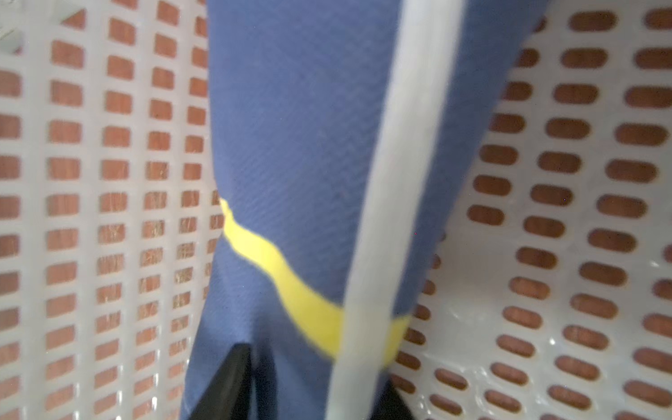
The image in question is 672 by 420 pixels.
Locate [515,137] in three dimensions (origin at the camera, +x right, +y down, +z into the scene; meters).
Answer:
(0.059, -0.023, 0.106)

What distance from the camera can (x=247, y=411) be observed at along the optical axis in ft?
0.273

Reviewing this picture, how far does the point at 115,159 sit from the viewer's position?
0.094m

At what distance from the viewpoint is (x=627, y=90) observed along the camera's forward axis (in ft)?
0.309

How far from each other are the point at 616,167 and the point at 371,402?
95 millimetres

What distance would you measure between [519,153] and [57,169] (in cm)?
14.7

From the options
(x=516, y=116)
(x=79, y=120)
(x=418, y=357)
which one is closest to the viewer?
(x=79, y=120)

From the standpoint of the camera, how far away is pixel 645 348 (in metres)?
0.103

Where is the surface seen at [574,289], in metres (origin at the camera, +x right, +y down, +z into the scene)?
(0.076, 0.023, 0.107)

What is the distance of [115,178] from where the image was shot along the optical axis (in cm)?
9.5

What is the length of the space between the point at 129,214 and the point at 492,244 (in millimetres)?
130

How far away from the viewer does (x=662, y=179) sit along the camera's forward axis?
0.095 metres

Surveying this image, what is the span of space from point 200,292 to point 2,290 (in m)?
0.067

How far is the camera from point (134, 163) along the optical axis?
99 millimetres

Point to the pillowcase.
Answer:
(295, 111)

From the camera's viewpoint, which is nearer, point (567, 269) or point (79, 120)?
point (79, 120)

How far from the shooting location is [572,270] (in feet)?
0.349

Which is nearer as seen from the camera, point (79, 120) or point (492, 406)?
point (79, 120)
